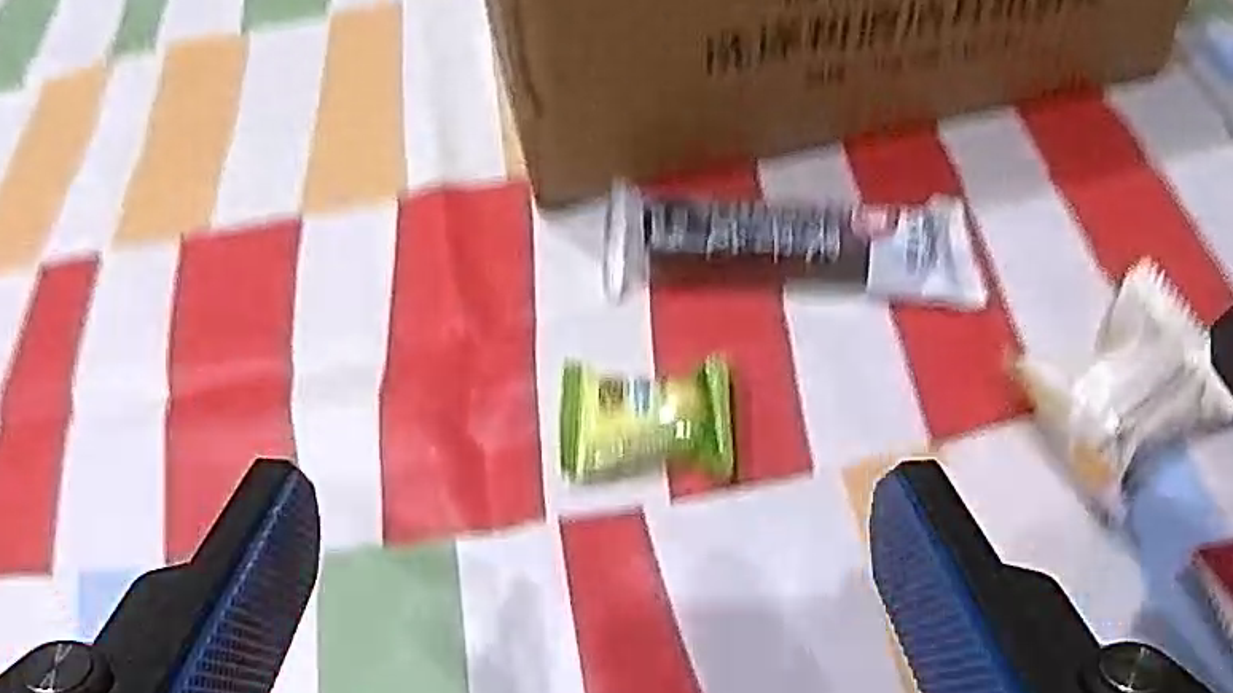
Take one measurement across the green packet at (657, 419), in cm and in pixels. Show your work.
Physical span ≈ 4.4 cm
Endpoints: (559, 422), (735, 418)
Span in pixels = √((735 - 559)² + (422 - 418)²) = 176 px
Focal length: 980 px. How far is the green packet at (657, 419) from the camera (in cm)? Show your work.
Depth = focal length × physical span / span in pixels = 980 × 4.4 / 176 = 24.5 cm
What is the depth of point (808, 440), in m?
0.241
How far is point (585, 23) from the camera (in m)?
0.242
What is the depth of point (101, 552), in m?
0.233
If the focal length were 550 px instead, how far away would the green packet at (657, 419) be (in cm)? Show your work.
Depth = focal length × physical span / span in pixels = 550 × 4.4 / 176 = 13.8 cm
